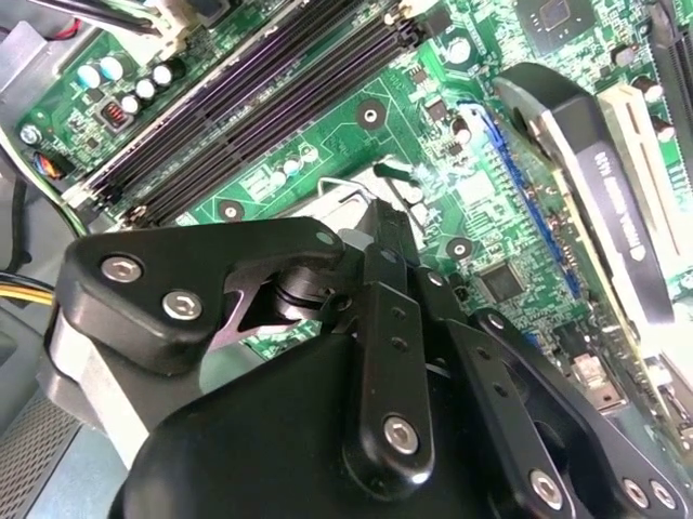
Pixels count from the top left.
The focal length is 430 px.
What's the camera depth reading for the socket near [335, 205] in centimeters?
Roughly 18.5 cm

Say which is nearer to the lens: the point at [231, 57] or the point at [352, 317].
The point at [352, 317]

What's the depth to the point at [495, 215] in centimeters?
Roughly 19.2 cm

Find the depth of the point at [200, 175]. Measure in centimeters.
Roughly 18.2 cm

